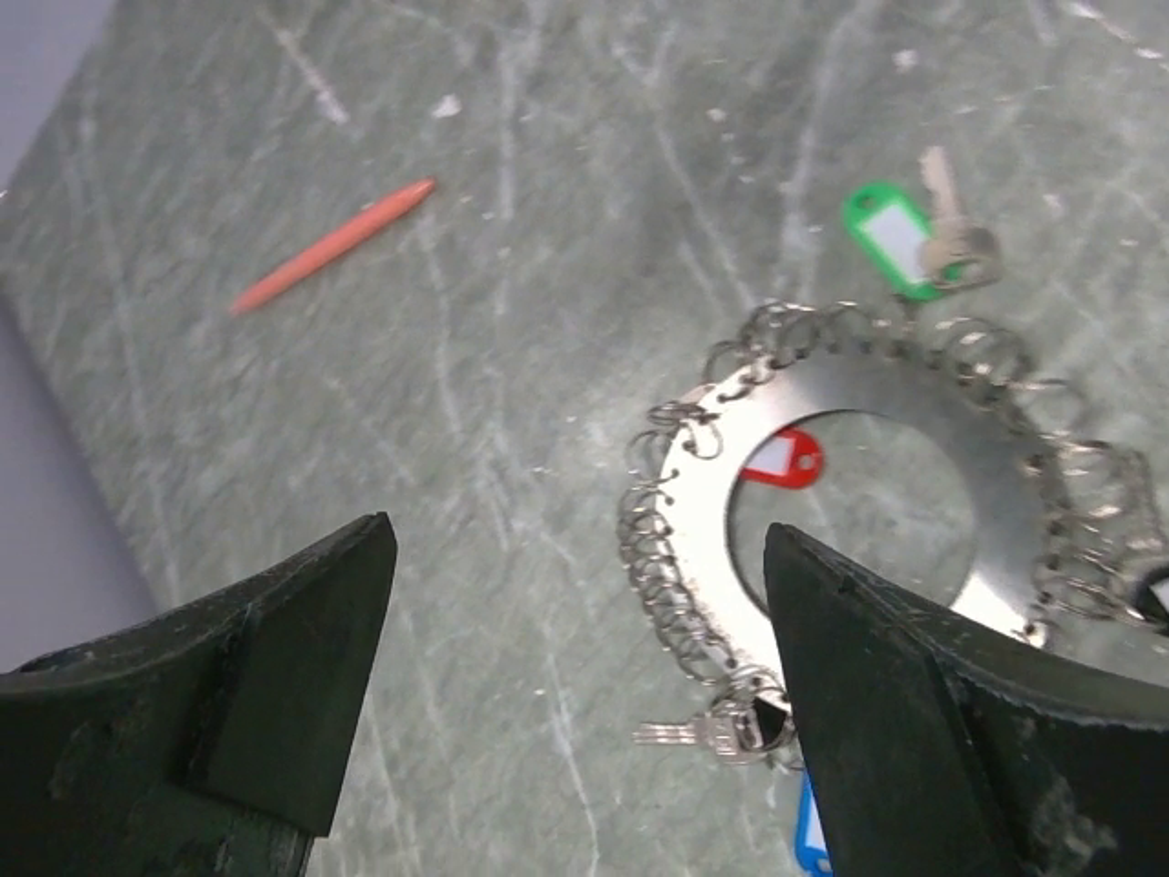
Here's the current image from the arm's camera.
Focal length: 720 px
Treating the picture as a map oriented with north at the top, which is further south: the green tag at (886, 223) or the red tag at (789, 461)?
the red tag
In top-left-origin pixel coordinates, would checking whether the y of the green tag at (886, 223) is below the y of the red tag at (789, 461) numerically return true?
yes
